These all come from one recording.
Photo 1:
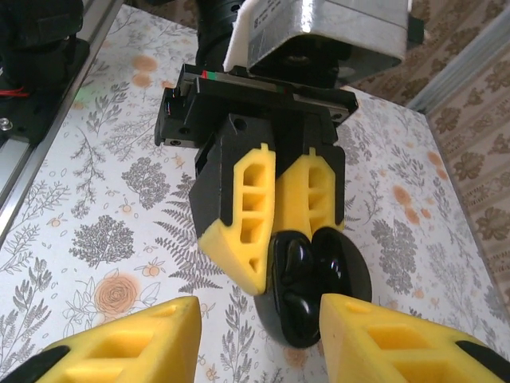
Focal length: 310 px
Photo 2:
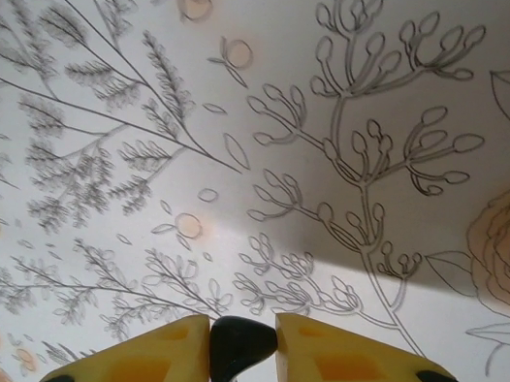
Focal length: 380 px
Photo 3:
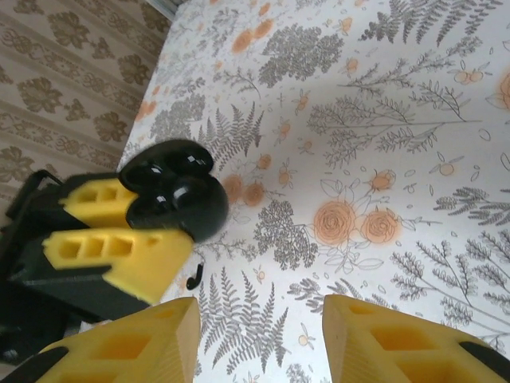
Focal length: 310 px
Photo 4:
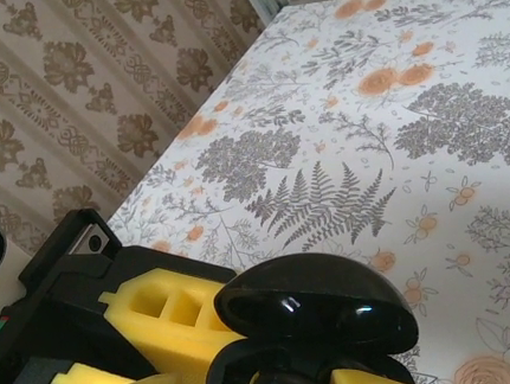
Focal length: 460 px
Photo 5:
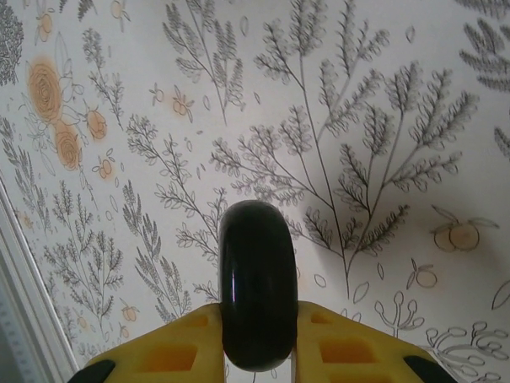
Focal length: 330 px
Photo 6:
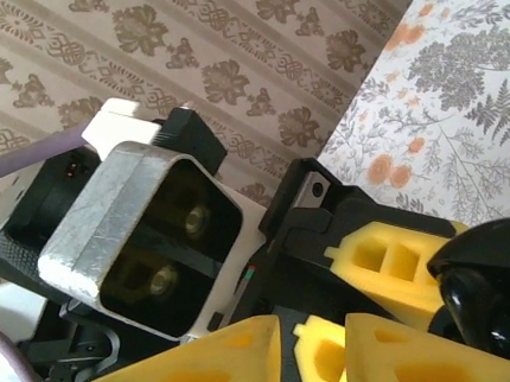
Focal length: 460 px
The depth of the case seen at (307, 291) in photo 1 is one hundred twenty-eight millimetres.
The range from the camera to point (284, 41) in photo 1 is ninety millimetres.
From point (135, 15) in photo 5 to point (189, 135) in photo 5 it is sixty-seven millimetres.
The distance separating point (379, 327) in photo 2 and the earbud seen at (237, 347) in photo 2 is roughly forty-five millimetres.
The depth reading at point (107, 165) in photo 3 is six hundred eighty-nine millimetres.
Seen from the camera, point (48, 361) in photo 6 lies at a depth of two hundred sixty-six millimetres.
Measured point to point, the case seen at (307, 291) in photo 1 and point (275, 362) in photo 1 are two hundred fifty-four millimetres apart.
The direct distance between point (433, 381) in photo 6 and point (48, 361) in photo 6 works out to two hundred forty-six millimetres.
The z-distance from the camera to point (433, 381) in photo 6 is seventy-one millimetres.
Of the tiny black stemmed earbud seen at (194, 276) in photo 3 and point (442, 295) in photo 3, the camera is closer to point (442, 295) in photo 3.
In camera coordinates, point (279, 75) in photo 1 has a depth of one hundred twenty-one millimetres.
